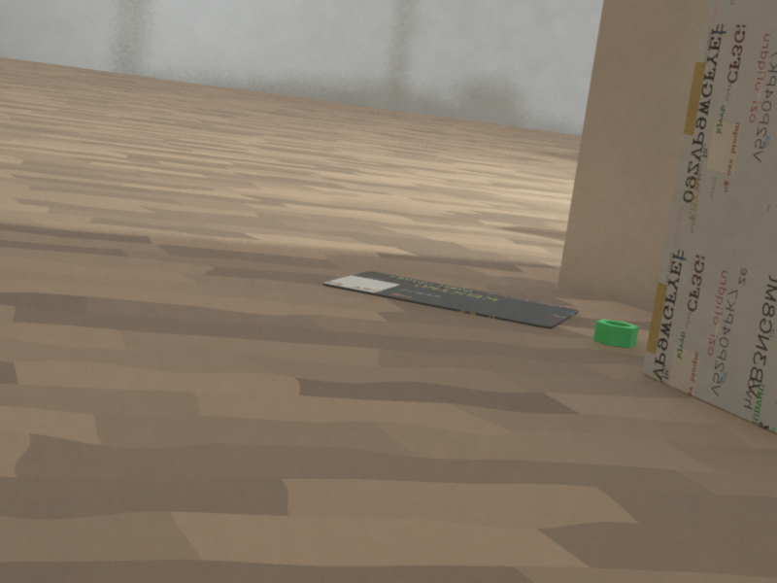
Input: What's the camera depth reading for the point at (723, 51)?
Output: 15.6 in
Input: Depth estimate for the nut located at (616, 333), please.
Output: 18.4 in
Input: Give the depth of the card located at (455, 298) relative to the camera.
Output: 20.4 in
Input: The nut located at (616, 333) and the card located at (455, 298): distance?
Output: 2.9 in
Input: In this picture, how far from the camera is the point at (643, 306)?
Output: 22.3 in
